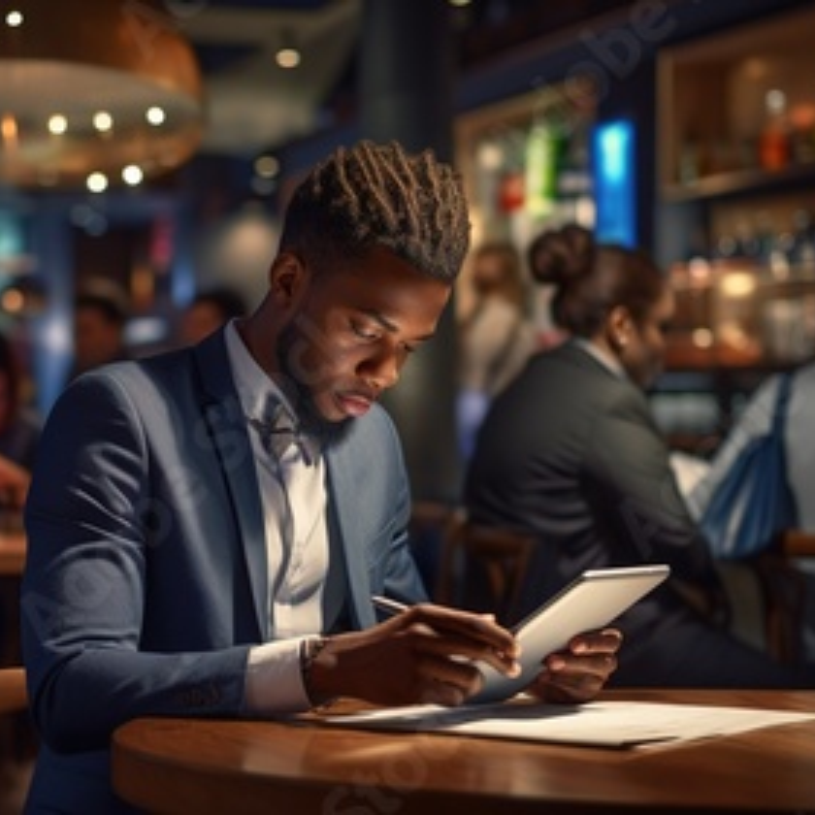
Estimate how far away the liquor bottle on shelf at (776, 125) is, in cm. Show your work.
Edge pixels: (774, 88), (773, 171)
Physical size ≈ 38.2 cm
Size in the image = √((774 - 773)² + (171 - 88)²) = 83 px
Focal length ≈ 1740 px
Distance from the camera = focal length · physical size / size in the image = 1740 · 38.2 / 83 = 800.8 cm
